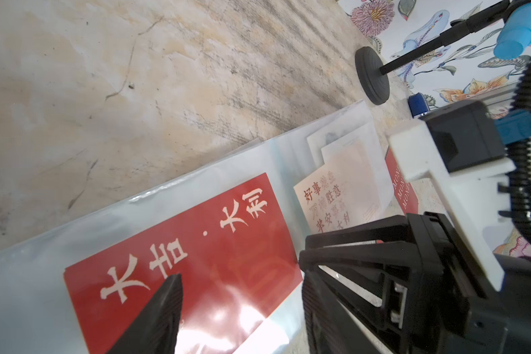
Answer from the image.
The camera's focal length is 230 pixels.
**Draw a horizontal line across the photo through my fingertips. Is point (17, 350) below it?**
Yep.

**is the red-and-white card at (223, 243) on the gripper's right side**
Nope

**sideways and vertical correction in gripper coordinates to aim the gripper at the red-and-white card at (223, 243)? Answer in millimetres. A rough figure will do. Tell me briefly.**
It's 14 mm to the left and 30 mm down.

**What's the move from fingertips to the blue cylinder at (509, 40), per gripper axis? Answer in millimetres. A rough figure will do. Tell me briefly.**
311 mm to the right, 86 mm up and 232 mm forward.

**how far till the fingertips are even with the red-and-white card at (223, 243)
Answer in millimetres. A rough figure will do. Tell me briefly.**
Something like 51 mm.

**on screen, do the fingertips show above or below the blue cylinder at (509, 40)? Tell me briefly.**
In the image, the fingertips are below the blue cylinder at (509, 40).

